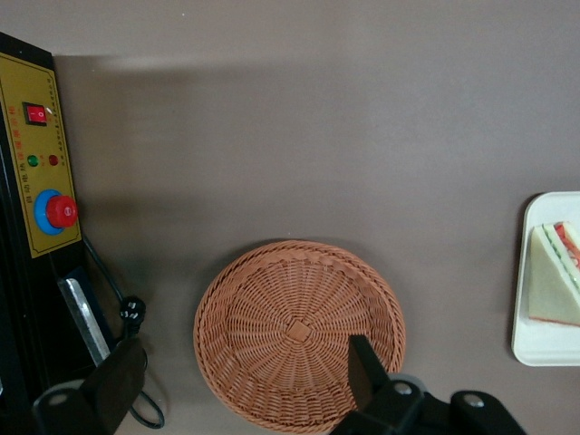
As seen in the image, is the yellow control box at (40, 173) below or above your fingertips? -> above
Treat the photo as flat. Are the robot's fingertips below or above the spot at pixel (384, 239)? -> below
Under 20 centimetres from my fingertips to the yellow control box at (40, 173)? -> nope
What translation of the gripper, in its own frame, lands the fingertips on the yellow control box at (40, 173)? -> left 29.5 centimetres, up 6.7 centimetres and forward 28.0 centimetres
